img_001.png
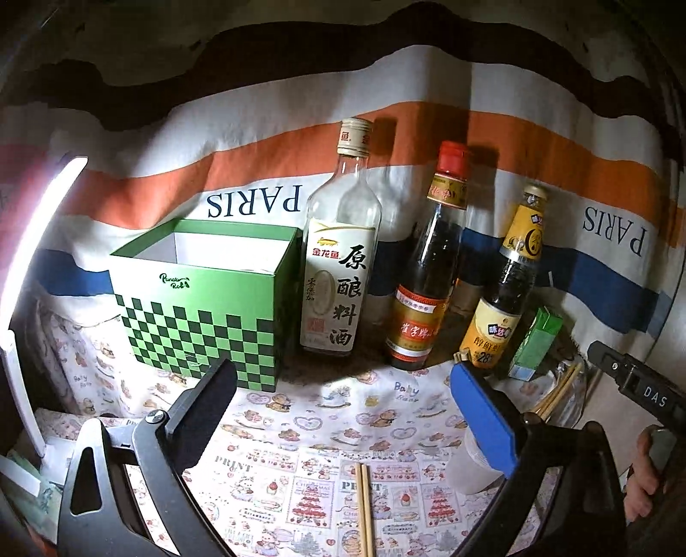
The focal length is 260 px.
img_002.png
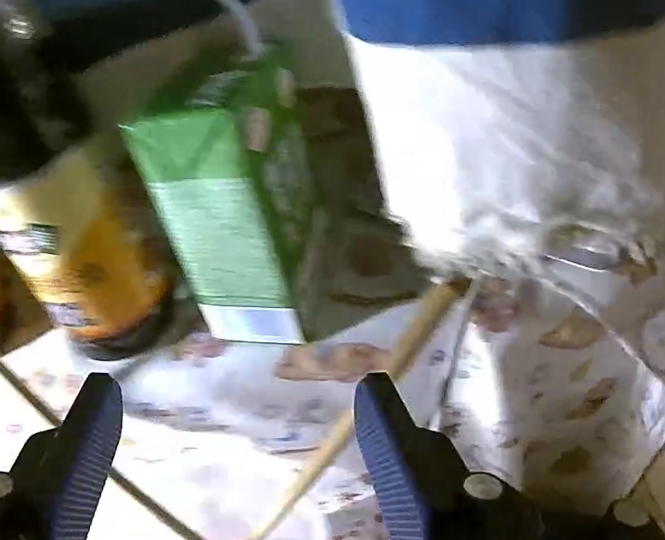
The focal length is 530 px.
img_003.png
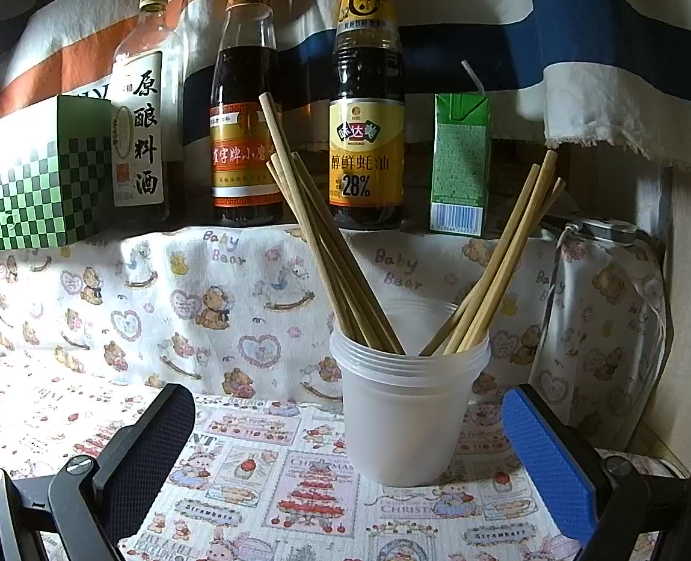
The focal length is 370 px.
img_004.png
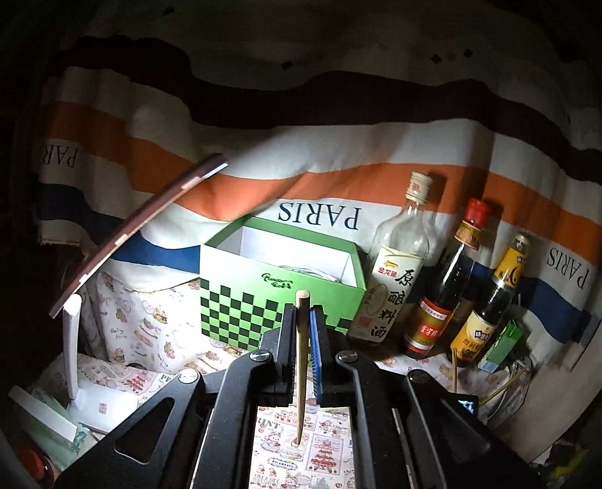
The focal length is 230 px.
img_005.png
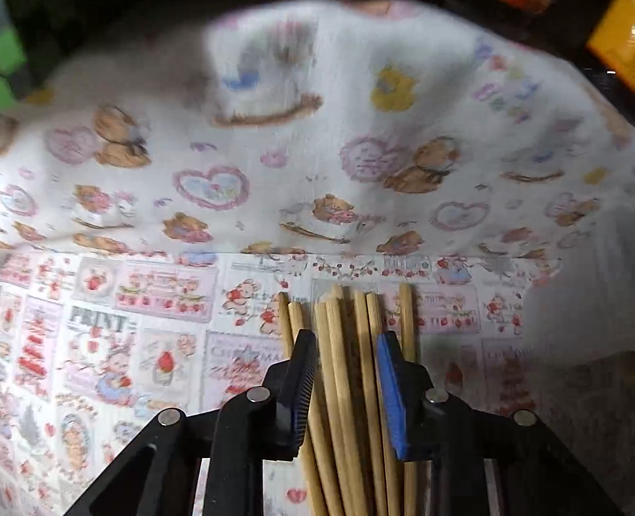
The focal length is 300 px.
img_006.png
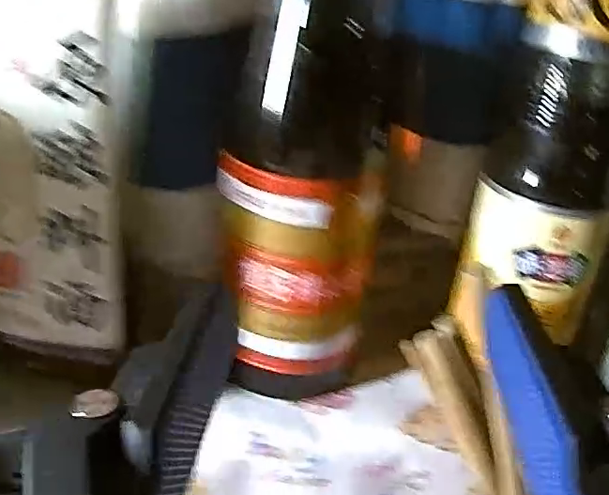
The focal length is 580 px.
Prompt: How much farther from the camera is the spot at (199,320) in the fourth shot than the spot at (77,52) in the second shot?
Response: 11.0 centimetres

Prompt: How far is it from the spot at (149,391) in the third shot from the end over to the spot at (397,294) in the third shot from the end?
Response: 44.1 centimetres

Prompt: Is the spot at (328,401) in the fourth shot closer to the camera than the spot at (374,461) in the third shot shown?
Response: yes

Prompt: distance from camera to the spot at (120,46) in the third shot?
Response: 25.3 centimetres

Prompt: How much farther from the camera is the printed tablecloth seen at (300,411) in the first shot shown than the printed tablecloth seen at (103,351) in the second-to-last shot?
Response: 14.2 centimetres

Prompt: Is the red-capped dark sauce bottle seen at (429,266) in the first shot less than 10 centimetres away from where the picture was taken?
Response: no

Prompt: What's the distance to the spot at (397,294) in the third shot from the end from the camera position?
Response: 27.6 centimetres

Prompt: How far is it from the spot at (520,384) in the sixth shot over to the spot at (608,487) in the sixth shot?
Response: 3.0 centimetres

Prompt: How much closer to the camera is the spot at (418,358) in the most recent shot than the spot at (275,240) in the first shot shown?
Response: 10.4 centimetres

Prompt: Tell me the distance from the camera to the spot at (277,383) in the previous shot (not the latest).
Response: 8.2 centimetres

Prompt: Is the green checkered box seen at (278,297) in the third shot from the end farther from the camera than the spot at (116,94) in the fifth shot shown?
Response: yes

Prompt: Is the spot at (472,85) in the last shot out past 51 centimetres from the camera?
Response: no

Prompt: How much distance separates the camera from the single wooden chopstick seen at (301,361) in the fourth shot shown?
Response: 12.3 centimetres

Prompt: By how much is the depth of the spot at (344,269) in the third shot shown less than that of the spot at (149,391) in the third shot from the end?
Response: 6.0 centimetres

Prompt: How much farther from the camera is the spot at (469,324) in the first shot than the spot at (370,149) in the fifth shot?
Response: 21.0 centimetres

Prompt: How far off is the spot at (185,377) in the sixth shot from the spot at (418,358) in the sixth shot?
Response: 12.8 centimetres

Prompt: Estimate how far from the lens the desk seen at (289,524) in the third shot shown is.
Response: 18.1 centimetres

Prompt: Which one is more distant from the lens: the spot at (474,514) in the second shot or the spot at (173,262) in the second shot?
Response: the spot at (173,262) in the second shot

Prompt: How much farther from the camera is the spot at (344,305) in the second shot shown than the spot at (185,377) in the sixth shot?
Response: 13.9 centimetres

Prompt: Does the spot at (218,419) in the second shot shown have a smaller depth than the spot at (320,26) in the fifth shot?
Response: no

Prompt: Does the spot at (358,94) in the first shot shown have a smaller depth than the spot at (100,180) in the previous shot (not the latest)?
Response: no

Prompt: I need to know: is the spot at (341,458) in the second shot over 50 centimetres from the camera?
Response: no

